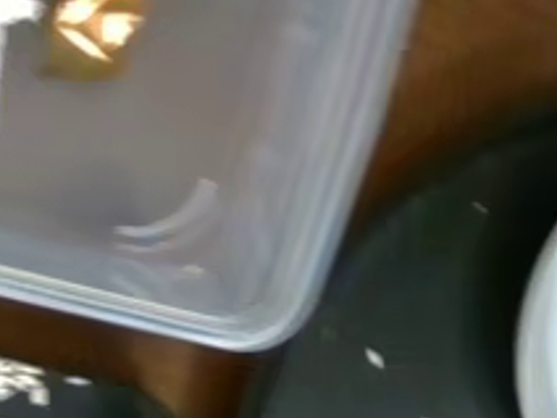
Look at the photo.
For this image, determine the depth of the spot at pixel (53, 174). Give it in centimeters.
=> Roughly 31.6 cm.
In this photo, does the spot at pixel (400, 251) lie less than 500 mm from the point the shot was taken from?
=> Yes
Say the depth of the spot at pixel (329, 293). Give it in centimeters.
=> That's 33.7 cm.
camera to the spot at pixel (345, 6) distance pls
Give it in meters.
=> Somewhere near 0.329 m.
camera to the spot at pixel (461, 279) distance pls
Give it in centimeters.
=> Roughly 34.9 cm.
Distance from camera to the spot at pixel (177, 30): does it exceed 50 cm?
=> No
